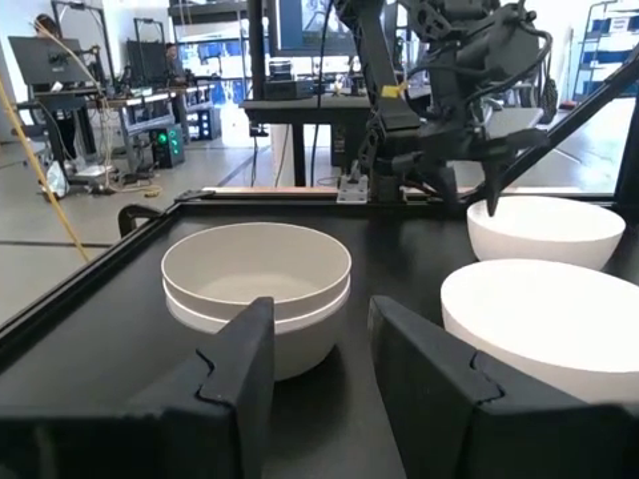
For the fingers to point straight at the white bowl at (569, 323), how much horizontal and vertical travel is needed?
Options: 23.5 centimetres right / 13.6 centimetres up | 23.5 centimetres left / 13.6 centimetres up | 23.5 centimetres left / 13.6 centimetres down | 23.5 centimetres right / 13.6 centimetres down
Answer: 23.5 centimetres right / 13.6 centimetres down
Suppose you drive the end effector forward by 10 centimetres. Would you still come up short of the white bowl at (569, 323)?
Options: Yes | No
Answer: Yes
